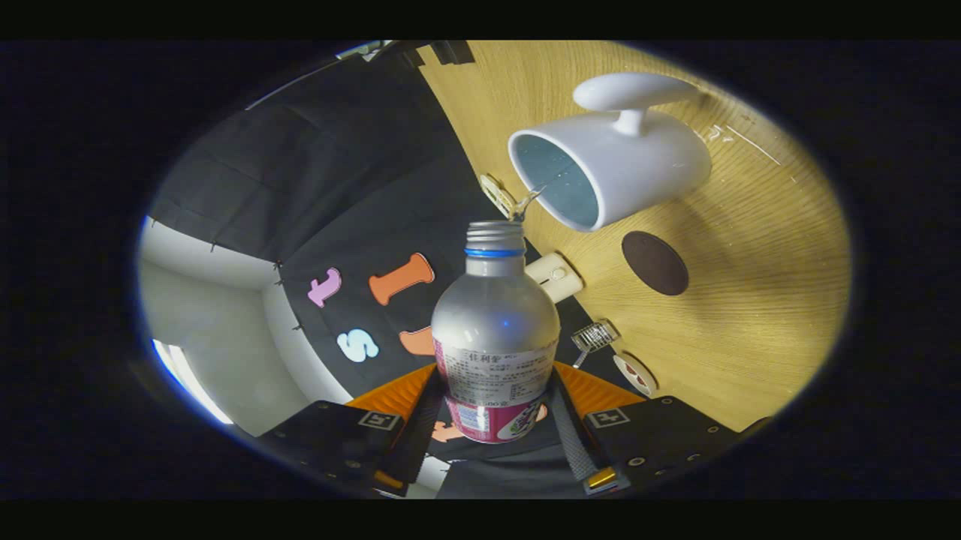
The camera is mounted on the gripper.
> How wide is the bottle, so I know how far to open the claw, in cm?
5.8 cm
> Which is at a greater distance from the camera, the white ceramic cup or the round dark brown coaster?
the round dark brown coaster
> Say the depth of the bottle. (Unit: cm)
9.6 cm
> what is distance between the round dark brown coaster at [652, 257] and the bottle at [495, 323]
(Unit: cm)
18.9 cm
